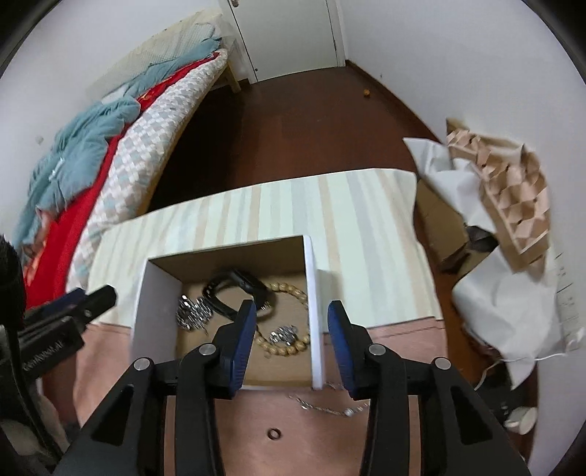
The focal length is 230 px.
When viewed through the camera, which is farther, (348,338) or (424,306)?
(424,306)

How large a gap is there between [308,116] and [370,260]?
1247mm

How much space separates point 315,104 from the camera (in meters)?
1.253

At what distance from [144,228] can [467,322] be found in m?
0.784

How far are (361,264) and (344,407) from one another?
14.9cm

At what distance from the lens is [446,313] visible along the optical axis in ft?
1.809

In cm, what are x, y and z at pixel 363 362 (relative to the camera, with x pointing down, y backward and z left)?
(4.1, -7.1, -2.6)

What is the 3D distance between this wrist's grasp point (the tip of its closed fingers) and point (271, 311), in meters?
0.106

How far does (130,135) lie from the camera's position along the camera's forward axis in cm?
54.3

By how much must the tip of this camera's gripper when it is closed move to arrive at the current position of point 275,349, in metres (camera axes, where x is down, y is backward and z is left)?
(0.060, -0.075, 0.016)

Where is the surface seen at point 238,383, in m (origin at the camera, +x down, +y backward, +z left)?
(0.049, -0.071, 0.019)

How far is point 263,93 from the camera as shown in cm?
151.5

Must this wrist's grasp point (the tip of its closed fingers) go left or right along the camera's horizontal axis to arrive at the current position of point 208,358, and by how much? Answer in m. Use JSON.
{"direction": "left", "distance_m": 0.030}

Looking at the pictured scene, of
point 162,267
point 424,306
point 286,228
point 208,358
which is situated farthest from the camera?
point 286,228

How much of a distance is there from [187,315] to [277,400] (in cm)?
14.2

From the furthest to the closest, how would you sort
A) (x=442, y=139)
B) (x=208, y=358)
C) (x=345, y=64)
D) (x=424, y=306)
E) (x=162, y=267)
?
(x=345, y=64), (x=442, y=139), (x=162, y=267), (x=424, y=306), (x=208, y=358)

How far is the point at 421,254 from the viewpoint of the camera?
0.231m

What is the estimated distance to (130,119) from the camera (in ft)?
1.948

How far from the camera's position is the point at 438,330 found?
0.607 feet

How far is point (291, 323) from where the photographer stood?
219 mm

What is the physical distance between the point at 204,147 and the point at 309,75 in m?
1.189

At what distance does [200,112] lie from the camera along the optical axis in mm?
1599

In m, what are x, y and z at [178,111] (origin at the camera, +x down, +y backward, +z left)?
(-0.533, -0.680, 0.438)

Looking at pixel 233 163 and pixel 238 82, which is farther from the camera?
pixel 238 82

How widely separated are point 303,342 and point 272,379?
0.163 feet

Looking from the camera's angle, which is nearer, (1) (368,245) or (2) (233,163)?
(1) (368,245)

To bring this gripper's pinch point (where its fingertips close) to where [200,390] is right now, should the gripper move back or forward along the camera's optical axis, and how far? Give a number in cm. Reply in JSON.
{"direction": "back", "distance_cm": 7.4}
